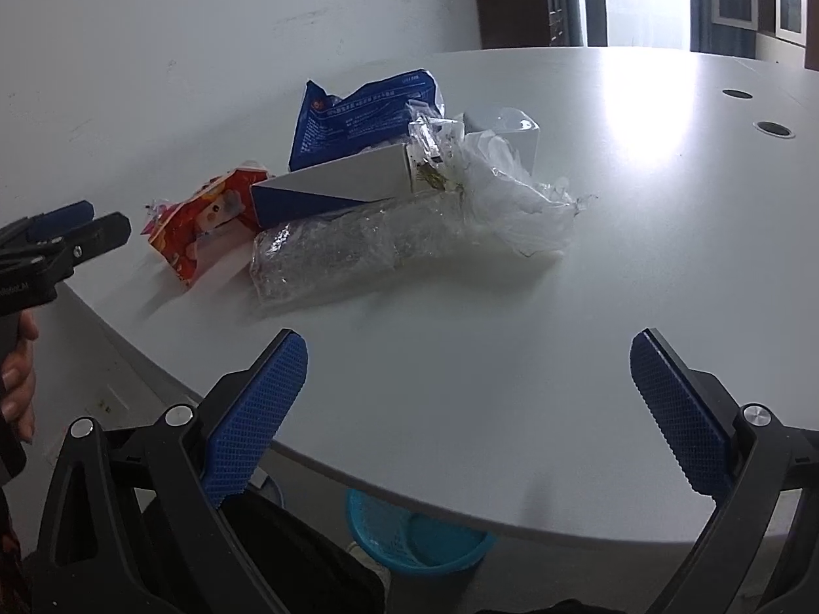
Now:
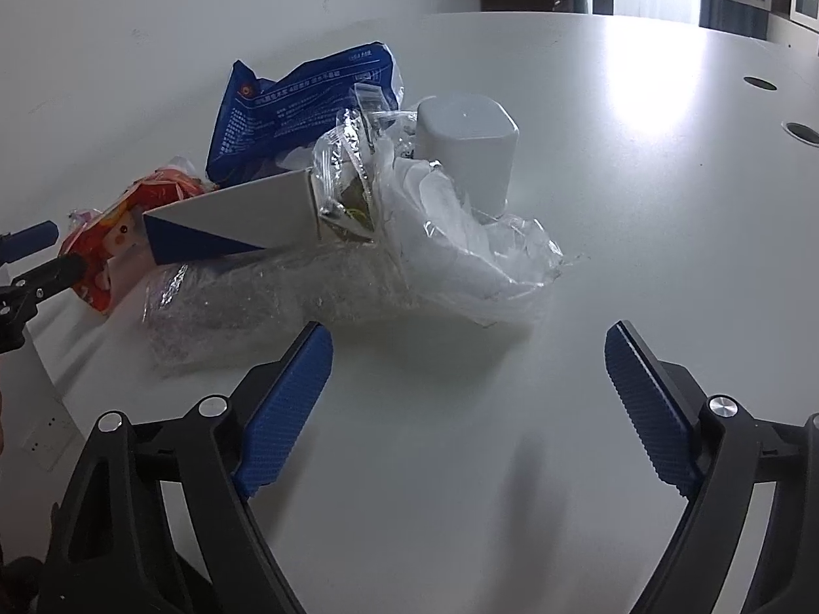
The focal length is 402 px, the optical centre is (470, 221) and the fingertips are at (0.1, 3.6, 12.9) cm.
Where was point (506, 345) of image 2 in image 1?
[544, 269]
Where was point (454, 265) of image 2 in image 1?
[512, 195]
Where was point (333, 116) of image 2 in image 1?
[396, 122]
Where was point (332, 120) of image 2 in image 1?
[394, 125]
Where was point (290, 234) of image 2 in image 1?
[388, 189]
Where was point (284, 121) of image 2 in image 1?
[351, 129]
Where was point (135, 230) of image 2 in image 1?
[226, 209]
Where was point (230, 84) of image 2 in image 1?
[306, 99]
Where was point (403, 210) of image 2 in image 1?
[477, 161]
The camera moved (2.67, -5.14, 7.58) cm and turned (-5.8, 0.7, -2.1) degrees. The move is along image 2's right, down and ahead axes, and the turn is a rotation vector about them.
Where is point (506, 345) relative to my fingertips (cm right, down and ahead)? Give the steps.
In image 1: (544, 269)
Lens distortion: small
Without the rotation = (544, 269) rotated by (5.8, -0.7, 2.1) degrees = (537, 231)
Parallax in y = 231 - 345 = -114 px
Pixels from centre = 231 - 221 = 10 px
Depth = (focal length * move down - pixels from centre * move ahead) / parallax = (402 * (-5.14) - 10 * 7.58) / (-114) = (-2066.28 - 75.8) / (-114) = -2142.08 / (-114) = 18.8 cm
Right of the camera ~ 1.8 cm
Down from the camera ~ 6.1 cm
From the fingertips = (right, down, depth) - fingertips = (1.8, 6.1, 18.8) - (0.1, 3.6, 12.9) = (1.7, 2.5, 5.9) cm
Is that point where the fingertips would close? no
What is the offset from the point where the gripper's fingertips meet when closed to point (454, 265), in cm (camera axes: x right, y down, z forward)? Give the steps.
In image 1: (512, 195)
Lens distortion: small
Without the rotation = (512, 195) rotated by (5.8, -0.7, 2.1) degrees = (509, 155)
Parallax in y = 155 - 265 = -110 px
Pixels from centre = 155 - 221 = -66 px
Depth = (focal length * move down - pixels from centre * move ahead) / parallax = (402 * (-5.14) - (-66) * 7.58) / (-110) = (-2066.28 - (-500.28)) / (-110) = -1566 / (-110) = 14.2 cm
Right of the camera = (x - centre x) * depth / focal length = (454 - 470) * 14.2 / 402 = -0.6 cm
Down from the camera = (y - centre y) * depth / focal length = (265 - 221) * 14.2 / 402 = 1.6 cm
From the fingertips = (right, down, depth) - fingertips = (-0.6, 1.6, 14.2) - (0.1, 3.6, 12.9) = (-0.7, -2.0, 1.3) cm
Is that point where the fingertips would close? no
